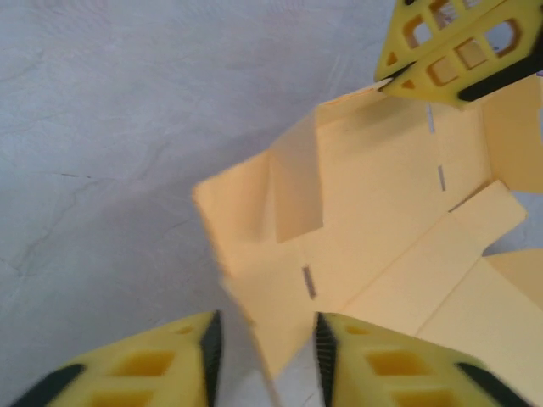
Figure out whether pixel (393,371) or the paper box @ (373,229) is nearer the camera. -> Pixel (393,371) is nearer.
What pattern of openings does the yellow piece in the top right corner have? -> Rows of cut-out holes
Measure pixel (429,331) to pixel (355,228), straight line. -> It's about 8 cm.
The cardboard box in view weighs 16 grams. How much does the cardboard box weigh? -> The cardboard box weighs 16 grams.
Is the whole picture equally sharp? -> No, the parts closest to the camera at the bottom are blurry, while the areas farther away look clearer.
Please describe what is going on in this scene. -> A partly unfolded cardboard box with raised flaps and slots lies on a plain grey surface. Yellow gripper fingers with black edges show at the bottom, and another yellow piece with holes reaches in from the top right, touching or nearly touching the edge of the cardboard.
Estimate, in the real 3D scene, the distance from pixel (43,190) to the paper box @ (373,229). -> Approximately 21 cm.
Please report the distance between the lens and pixel (106,108). -> That's 25 cm.
